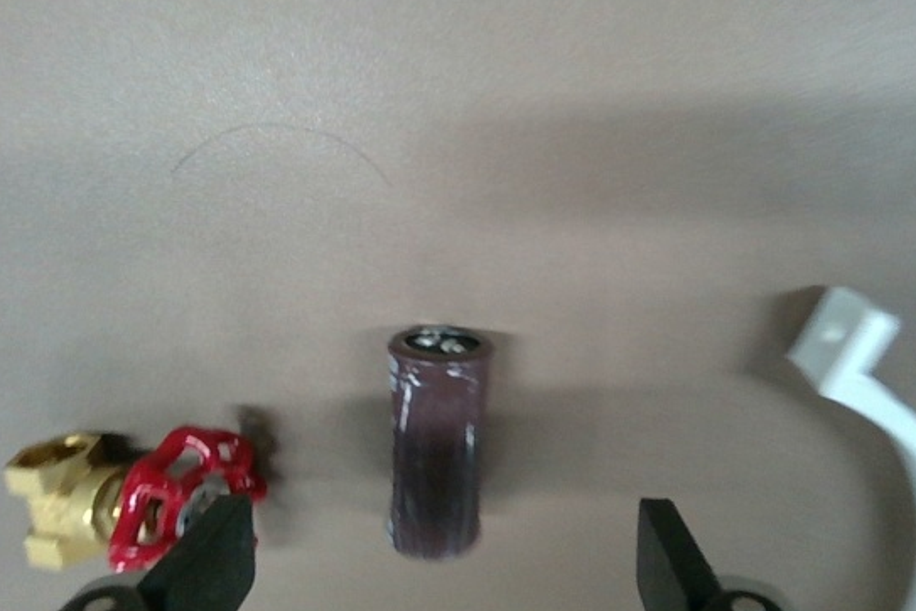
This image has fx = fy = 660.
> If you push the red valve sideways from its left side, as seen from the camera, does it move toward the gripper or away from the gripper?
toward the gripper
> Suppose the red valve gets carried past the dark maroon cylindrical capacitor to its far side. Would it go left or right across the image?
right
